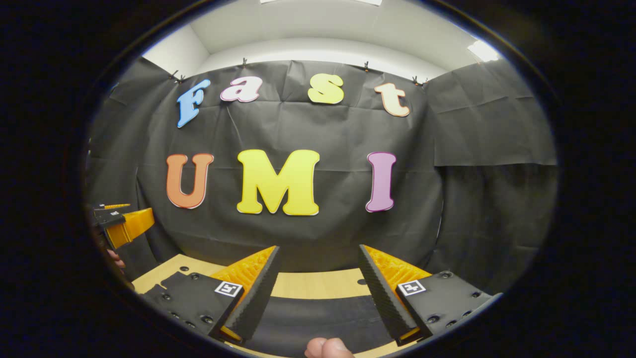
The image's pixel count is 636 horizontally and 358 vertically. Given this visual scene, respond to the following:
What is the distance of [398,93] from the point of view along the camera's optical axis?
3.044 ft

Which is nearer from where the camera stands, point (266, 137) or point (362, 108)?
point (266, 137)

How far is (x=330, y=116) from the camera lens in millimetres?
782

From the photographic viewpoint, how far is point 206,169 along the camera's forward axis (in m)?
0.583

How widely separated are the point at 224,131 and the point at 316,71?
704 mm

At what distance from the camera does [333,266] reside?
679 mm

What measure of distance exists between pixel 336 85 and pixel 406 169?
712 mm

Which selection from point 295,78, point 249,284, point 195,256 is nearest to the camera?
point 249,284

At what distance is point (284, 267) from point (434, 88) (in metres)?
1.872

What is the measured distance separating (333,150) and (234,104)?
1.926 ft

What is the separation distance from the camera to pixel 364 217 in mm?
709

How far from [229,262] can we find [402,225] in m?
0.906

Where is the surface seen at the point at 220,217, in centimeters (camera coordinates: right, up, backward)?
(-42.8, -16.9, -59.2)

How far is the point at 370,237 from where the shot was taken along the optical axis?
0.703 m

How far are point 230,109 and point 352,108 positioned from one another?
674 mm

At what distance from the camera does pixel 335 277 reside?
0.630 m

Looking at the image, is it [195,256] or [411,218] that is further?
[411,218]

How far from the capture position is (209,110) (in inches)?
24.24

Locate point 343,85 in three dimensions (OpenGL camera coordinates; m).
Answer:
(0.159, 0.706, -0.843)

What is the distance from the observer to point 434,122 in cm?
93.6

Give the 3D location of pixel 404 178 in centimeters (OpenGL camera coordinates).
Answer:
(47.1, 2.6, -79.6)

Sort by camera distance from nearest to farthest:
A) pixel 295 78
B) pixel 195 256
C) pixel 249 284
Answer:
pixel 249 284 < pixel 195 256 < pixel 295 78
